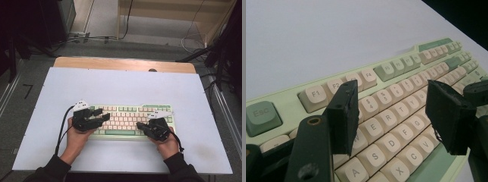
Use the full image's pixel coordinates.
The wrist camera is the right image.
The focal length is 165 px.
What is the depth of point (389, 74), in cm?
17.9
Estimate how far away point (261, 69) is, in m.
0.17
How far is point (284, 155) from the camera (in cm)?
6.7
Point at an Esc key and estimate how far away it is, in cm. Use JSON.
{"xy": [260, 115], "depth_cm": 10.3}
